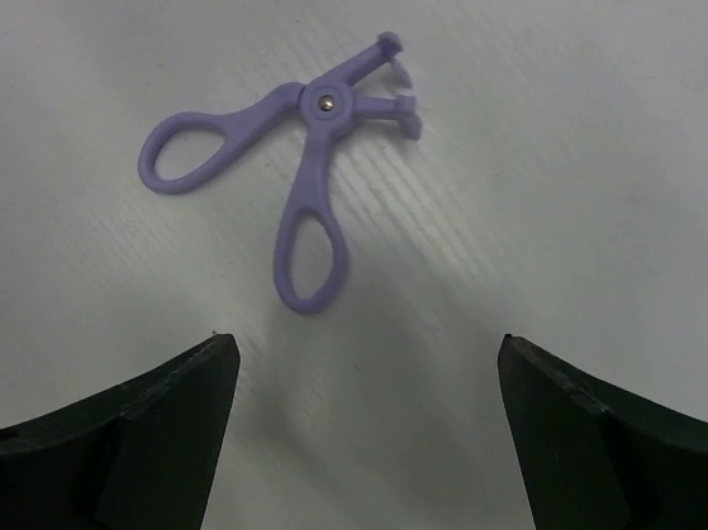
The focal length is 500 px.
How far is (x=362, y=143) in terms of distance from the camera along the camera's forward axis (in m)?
0.17

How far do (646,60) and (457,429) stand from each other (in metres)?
0.14

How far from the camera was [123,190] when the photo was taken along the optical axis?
0.18m

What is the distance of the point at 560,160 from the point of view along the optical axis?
169 mm

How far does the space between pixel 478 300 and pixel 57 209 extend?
151mm

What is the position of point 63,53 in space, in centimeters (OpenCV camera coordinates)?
(-10.1, -7.4, 17.6)

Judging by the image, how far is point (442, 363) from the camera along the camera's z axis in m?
0.17

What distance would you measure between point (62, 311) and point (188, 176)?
6.6 cm

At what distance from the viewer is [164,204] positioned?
17.5 cm

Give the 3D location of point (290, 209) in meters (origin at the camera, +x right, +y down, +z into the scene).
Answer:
(-0.021, -0.019, 0.169)

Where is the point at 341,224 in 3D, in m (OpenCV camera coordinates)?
(-0.004, -0.014, 0.173)

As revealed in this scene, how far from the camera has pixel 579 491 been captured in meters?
0.09

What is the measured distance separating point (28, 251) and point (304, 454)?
0.398 ft

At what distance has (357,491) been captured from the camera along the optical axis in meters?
0.17

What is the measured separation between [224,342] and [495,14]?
14.0 cm

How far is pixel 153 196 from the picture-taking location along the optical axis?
0.576 ft

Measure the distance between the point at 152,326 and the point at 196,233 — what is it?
0.04 m

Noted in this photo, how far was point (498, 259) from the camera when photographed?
0.17 metres
